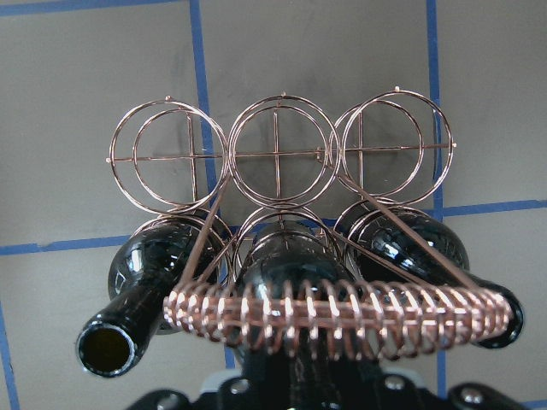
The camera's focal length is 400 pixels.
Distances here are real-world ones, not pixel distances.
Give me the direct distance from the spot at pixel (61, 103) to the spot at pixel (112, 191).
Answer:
10 cm.
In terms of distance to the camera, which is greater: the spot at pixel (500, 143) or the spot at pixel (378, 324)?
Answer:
The spot at pixel (500, 143).
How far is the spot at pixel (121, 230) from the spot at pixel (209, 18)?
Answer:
24 cm.
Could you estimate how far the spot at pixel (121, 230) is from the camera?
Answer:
42 cm.
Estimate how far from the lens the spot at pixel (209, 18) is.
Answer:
39 cm.
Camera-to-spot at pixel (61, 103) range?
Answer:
40 cm.
